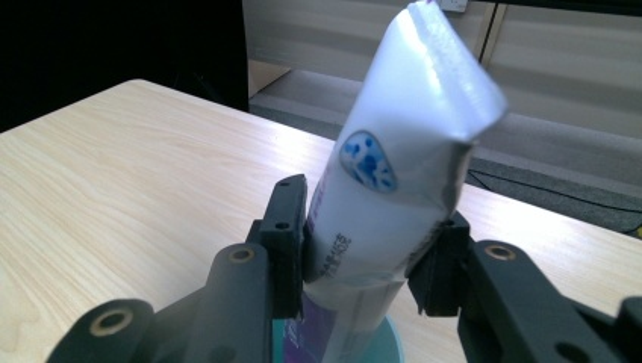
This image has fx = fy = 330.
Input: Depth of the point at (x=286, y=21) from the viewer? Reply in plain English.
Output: It's roughly 1.54 m from the lens.
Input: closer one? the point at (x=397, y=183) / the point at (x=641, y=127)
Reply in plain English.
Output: I'd say the point at (x=397, y=183).
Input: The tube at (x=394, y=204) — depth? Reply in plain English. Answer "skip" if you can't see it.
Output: Its depth is about 0.07 m.
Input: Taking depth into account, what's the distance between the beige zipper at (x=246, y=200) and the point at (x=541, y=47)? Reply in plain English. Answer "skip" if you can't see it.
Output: skip
